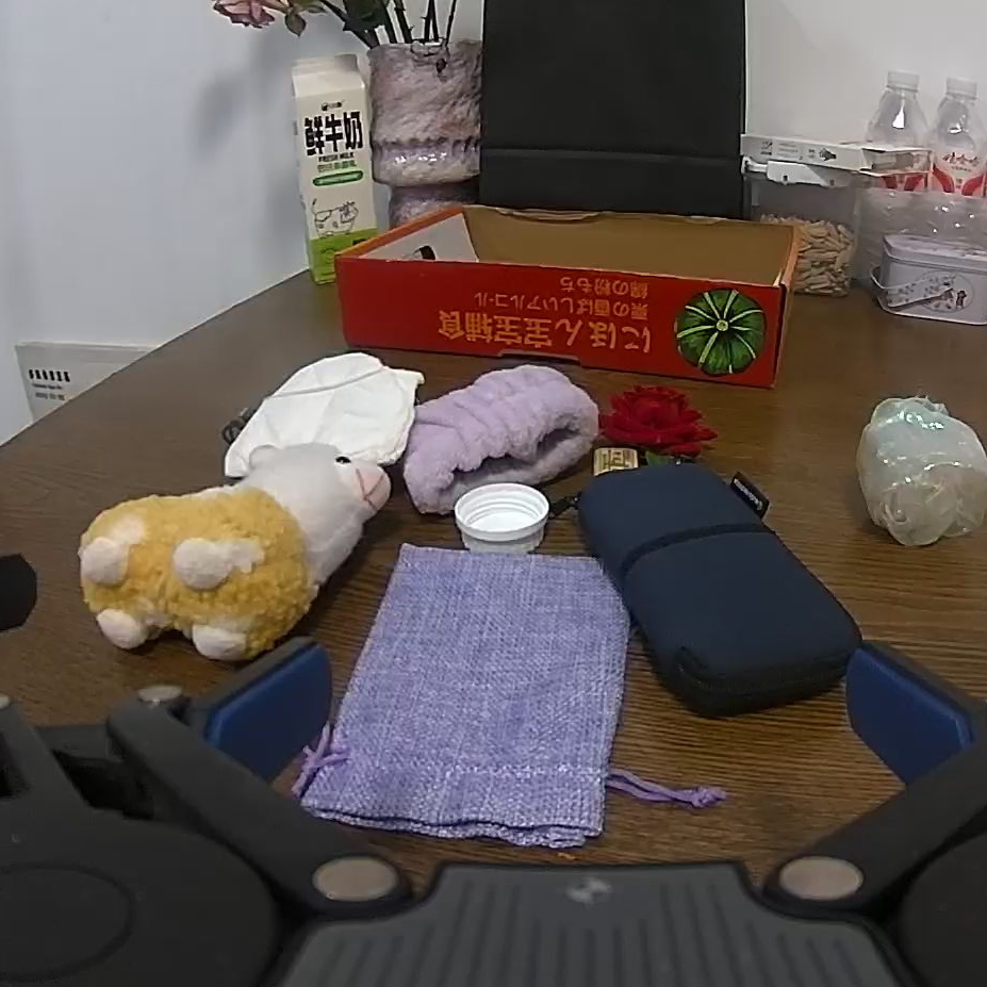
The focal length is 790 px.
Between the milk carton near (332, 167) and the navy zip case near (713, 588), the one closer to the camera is the navy zip case.
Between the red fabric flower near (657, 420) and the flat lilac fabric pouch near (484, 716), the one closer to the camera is the flat lilac fabric pouch.
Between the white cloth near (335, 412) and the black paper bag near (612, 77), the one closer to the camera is the white cloth.
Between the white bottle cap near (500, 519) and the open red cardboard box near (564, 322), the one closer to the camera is the white bottle cap.
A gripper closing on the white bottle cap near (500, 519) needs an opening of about 4 centimeters.
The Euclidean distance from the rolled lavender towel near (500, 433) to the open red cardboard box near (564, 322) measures 19 centimeters.
